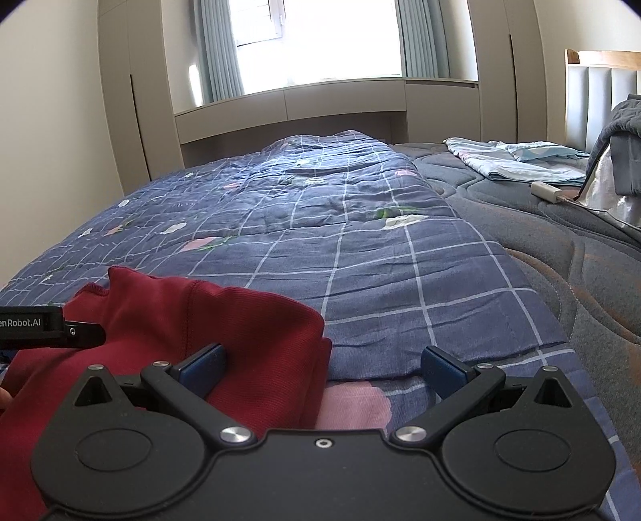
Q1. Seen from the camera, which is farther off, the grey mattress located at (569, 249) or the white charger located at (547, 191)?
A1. Farther: the white charger

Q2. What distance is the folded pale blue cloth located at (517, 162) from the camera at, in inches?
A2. Depth: 26.5 inches.

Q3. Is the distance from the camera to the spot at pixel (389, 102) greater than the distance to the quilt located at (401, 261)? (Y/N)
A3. Y

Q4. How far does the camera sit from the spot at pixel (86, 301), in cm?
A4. It's about 20.2 centimeters away.

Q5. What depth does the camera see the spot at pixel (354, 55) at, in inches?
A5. Estimated at 67.6 inches.

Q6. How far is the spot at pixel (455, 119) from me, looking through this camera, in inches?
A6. I'd say 58.0 inches.

